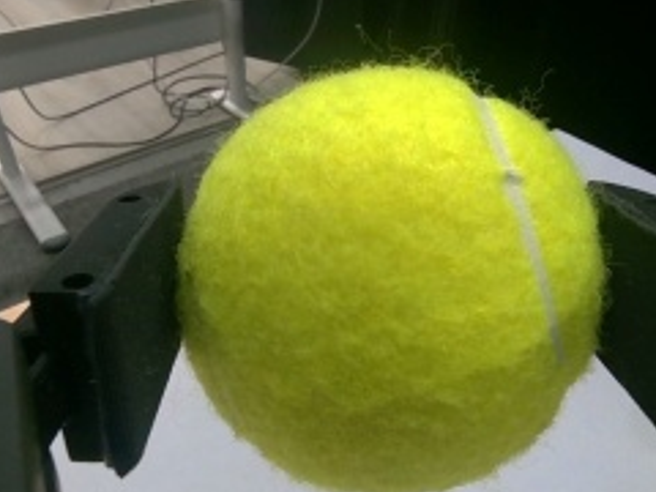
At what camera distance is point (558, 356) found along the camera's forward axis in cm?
6.8

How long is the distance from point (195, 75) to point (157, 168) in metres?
0.720

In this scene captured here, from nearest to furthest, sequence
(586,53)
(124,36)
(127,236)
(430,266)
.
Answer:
(430,266)
(127,236)
(586,53)
(124,36)

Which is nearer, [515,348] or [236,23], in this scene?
[515,348]

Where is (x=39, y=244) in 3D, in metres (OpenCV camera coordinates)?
(-0.727, -0.002, 1.514)

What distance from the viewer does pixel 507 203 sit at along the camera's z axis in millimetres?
63

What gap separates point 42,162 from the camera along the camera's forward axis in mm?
1860

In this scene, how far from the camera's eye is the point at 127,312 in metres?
0.078

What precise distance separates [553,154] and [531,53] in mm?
1504

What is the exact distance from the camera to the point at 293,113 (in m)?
0.072

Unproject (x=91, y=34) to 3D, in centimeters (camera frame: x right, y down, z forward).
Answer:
(-66.0, -59.1, 170.0)

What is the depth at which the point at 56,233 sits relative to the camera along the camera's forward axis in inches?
59.70

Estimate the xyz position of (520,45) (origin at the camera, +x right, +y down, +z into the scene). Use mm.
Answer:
(469, -487, 1447)

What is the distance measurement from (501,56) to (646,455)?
133.0 cm

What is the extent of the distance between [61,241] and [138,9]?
72.6 centimetres

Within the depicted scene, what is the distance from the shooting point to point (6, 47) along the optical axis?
5.163ft

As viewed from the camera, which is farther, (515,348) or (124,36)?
(124,36)

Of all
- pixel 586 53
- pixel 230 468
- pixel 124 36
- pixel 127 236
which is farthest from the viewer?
pixel 124 36

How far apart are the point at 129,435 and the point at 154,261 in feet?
0.081

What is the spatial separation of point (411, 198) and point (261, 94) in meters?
2.281

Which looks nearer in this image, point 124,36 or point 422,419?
point 422,419

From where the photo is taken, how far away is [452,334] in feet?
0.199

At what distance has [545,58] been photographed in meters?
1.404
